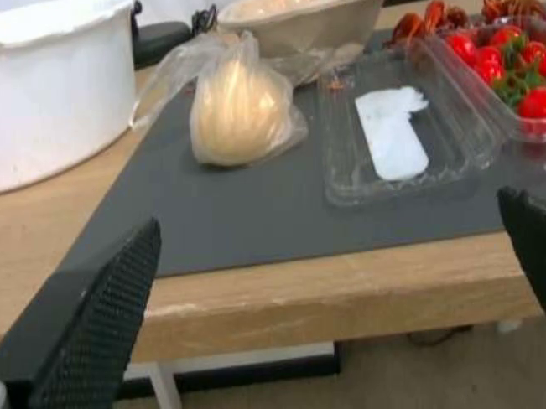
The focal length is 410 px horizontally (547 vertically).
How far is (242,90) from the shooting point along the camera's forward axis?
0.984 feet

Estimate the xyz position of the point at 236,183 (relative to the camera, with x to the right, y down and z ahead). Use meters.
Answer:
(-0.025, -0.011, 0.293)

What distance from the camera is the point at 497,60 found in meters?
0.31

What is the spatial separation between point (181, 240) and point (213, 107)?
0.08 m

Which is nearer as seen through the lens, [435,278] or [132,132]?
[435,278]

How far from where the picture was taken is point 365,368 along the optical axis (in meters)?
1.12

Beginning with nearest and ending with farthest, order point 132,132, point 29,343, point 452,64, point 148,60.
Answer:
point 29,343, point 452,64, point 132,132, point 148,60

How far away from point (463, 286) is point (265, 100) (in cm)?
17.2

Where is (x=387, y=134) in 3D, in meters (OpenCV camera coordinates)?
(0.084, -0.038, 0.296)

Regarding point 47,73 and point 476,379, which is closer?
point 47,73

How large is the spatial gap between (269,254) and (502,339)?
3.679ft

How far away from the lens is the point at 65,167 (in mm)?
368

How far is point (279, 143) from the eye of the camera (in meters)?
0.31

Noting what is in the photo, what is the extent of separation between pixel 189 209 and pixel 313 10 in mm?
178

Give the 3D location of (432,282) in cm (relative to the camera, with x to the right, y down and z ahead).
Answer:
(7.6, 2.8, 19.2)

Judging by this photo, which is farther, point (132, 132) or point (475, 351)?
point (475, 351)

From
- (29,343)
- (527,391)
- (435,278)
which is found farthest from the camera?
(527,391)

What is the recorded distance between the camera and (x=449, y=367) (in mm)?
1080

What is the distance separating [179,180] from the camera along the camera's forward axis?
1.032 feet

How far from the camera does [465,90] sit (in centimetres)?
28.7

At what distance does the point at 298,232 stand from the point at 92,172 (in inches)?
8.47

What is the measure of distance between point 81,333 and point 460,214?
0.20 m

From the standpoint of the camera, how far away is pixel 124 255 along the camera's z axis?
9.8 cm
